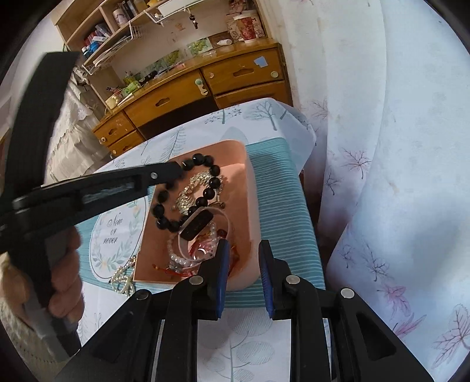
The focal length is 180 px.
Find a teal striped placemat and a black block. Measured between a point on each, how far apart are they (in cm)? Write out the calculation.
Teal striped placemat: at (282, 205), depth: about 20.3 cm
Black block: at (196, 225), depth: about 19.0 cm
Difference in the image plane: about 9.7 cm
Depth difference = 20.3 - 19.0 = 1.3 cm
Distance = sqrt(difference in the image plane^2 + depth difference^2) = sqrt(9.7^2 + 1.3^2) = 9.8 cm
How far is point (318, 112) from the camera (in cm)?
46.5
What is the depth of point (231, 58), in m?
0.577
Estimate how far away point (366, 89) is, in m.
0.184
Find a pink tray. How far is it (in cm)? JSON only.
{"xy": [252, 205], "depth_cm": 17.1}
